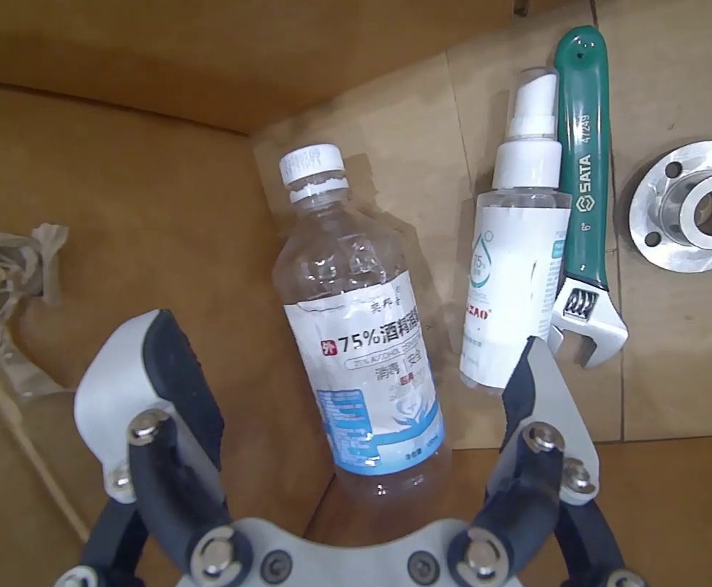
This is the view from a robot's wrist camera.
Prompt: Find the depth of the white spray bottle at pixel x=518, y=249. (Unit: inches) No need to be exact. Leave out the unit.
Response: 6

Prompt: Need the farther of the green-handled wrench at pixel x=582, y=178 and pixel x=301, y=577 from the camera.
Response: green-handled wrench at pixel x=582, y=178

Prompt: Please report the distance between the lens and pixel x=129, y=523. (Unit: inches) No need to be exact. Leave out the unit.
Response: 3

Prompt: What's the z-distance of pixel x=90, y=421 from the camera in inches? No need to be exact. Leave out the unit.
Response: 3

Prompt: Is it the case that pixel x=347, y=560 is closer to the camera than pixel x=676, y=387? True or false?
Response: true

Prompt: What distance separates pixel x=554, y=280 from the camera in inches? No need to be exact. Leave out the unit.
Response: 6

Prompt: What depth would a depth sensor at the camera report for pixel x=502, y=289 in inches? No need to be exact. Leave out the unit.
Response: 6

